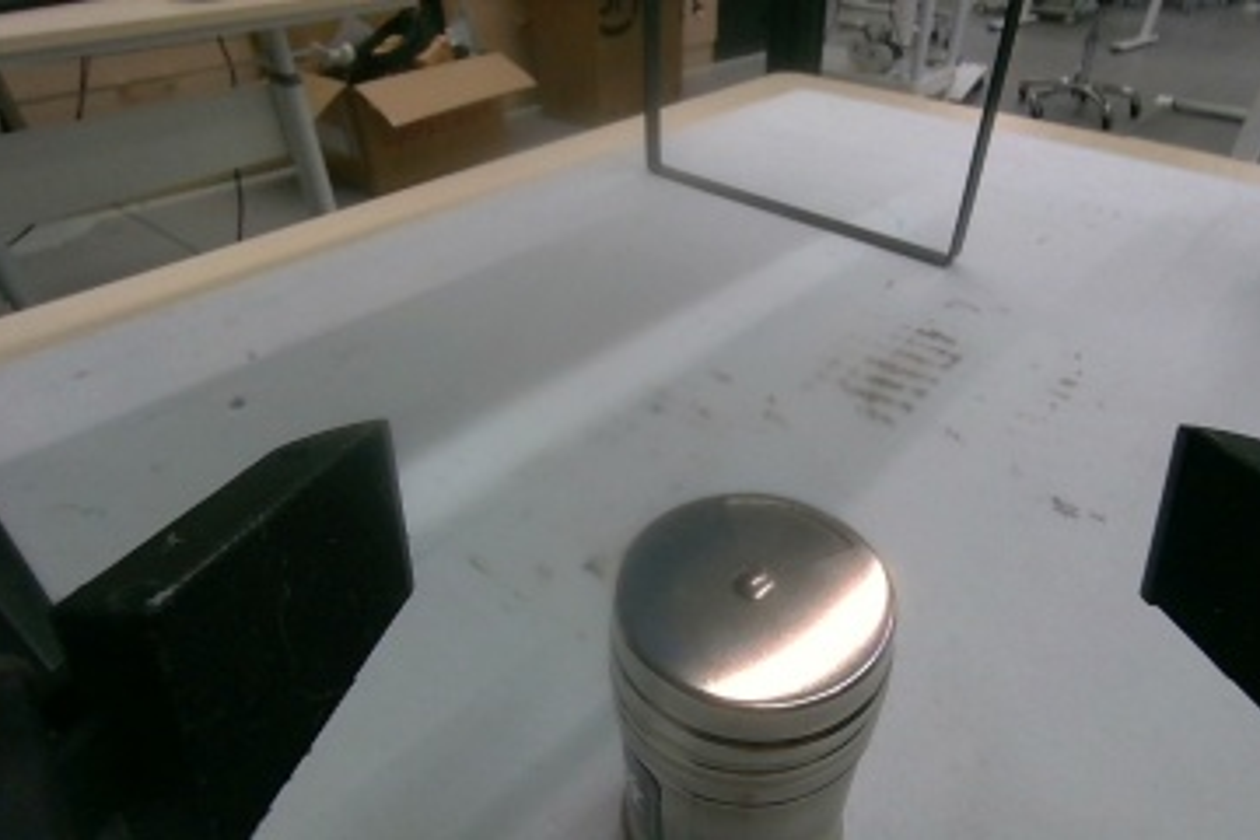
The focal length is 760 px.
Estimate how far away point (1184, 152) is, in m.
0.57
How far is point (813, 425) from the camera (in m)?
0.27
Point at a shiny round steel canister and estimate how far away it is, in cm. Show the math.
Position in the image: (750, 642)
Edge pixels: (614, 666), (887, 666)
Apparent span = 887 − 614 = 273 px
Real span ≈ 3.6 cm
Distance from the camera = focal length × real span / apparent span = 760 × 3.6 / 273 = 10.0 cm
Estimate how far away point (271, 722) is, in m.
0.06
